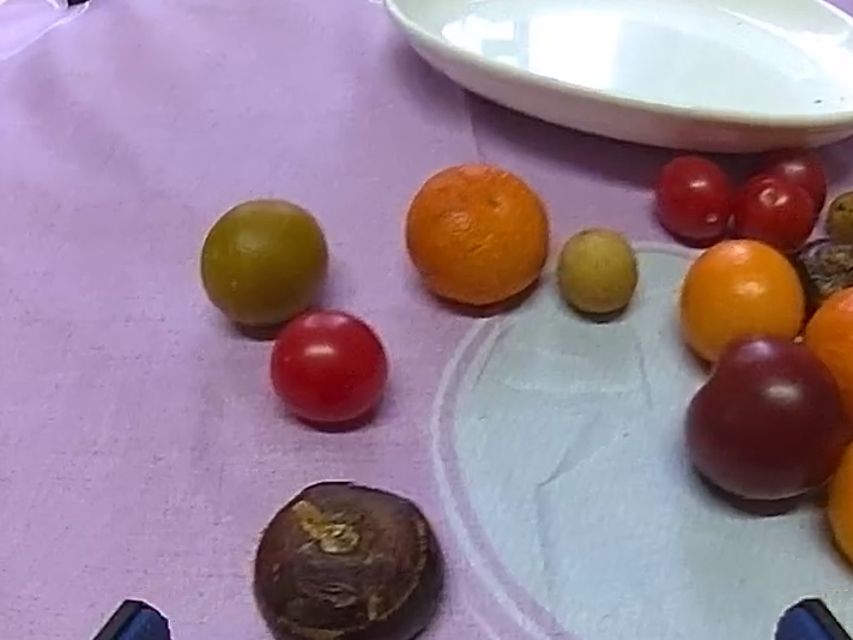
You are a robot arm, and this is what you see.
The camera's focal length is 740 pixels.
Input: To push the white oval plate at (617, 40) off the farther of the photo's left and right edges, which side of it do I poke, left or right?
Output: right
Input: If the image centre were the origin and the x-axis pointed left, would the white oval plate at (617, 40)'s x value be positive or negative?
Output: negative
